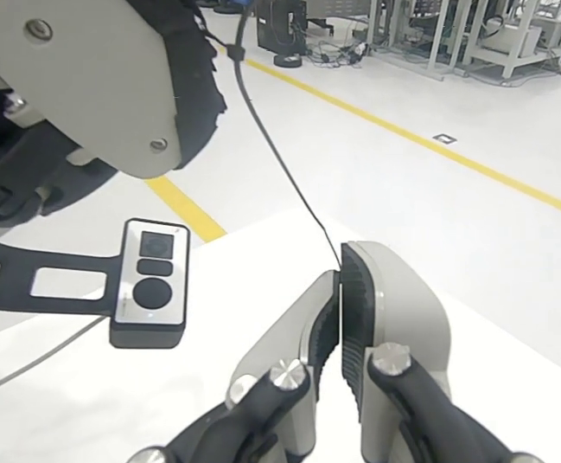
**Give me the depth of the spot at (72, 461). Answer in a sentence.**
That's 11.9 in.

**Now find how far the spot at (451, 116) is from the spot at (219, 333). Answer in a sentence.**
They're about 110.0 in apart.

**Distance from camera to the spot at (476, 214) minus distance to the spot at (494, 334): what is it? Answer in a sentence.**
My estimate is 53.3 in.

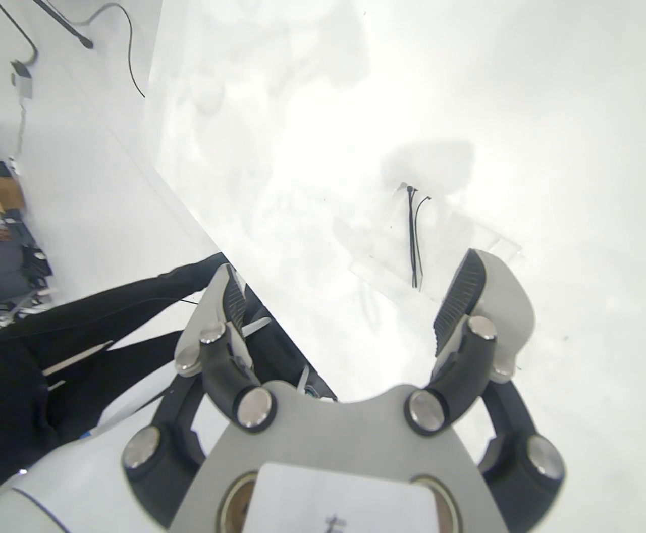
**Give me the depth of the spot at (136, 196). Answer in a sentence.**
That's 68.5 in.

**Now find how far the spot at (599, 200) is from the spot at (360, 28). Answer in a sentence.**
They're about 8.7 in apart.

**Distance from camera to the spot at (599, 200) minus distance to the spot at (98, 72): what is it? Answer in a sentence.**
My estimate is -53.6 in.

